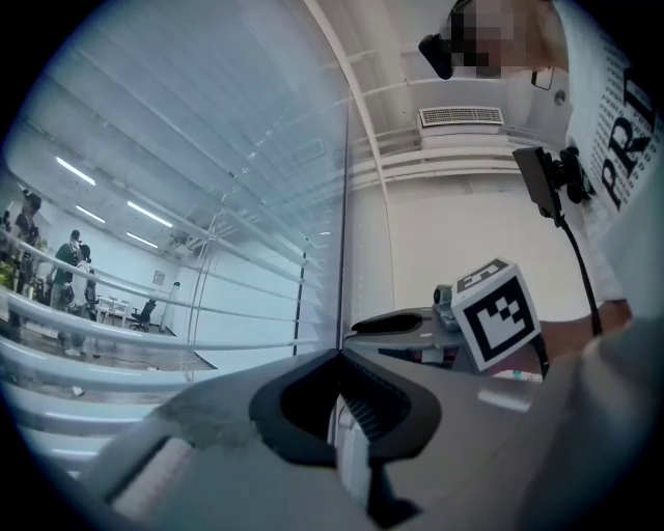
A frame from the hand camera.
Estimate the camera's range to the point at (437, 227).
[a] 6.1 m
[b] 3.1 m
[c] 12.1 m
[d] 1.6 m
d
Work out how far the point at (452, 324) is from the camera's viewpoint. Round it.
0.1 m
From the camera's point of view, is the point at (448, 138) more than 0.9 m away?
[a] Yes
[b] No
a
Which is farther from the spot the photo was taken from, the point at (465, 239) or the point at (396, 345)?
[a] the point at (396, 345)
[b] the point at (465, 239)
b
How far off is the point at (431, 170) from whoever took this picture?
[a] 2.5 m
[b] 4.3 m
[c] 1.4 m
[d] 7.5 m
c
Distance of the point at (408, 183) relative to the point at (437, 227)?
[a] 1.3 m
[b] 0.8 m
b
Q: distance between the point at (396, 345) and the point at (431, 170)?
[a] 5.5 m
[b] 3.3 m
[c] 2.0 m
[d] 1.2 m
c
